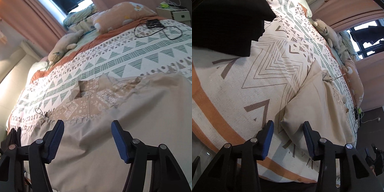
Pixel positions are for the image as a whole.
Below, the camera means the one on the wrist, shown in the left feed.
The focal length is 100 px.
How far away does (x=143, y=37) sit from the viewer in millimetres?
519

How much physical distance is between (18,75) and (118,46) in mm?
1444

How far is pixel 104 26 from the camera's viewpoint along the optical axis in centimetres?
82.8

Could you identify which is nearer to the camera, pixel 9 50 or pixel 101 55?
pixel 101 55

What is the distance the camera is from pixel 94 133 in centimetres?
29.2

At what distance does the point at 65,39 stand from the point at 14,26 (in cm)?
107.5

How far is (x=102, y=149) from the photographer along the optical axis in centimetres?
27.4

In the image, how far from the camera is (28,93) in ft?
3.17

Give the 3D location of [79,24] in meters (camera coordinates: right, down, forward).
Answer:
(-0.218, -1.031, 1.230)

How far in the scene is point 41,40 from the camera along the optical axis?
1.32 m

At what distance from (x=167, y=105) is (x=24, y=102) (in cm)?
116.4

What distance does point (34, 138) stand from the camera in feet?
1.51

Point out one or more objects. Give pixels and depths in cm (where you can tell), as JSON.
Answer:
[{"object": "orange pillow", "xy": [122, 15], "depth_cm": 71.2}, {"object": "garment", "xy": [145, 120], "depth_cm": 26.7}, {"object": "black cable", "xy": [164, 27]}, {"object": "bedside cabinet", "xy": [174, 13]}]

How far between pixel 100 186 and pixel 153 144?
0.18 m

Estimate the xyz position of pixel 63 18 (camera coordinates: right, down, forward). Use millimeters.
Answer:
(-545, -1401, 1413)

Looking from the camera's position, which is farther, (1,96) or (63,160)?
(1,96)

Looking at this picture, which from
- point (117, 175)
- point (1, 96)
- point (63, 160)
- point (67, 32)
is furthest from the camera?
point (67, 32)

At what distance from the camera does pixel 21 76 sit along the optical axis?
1.26m
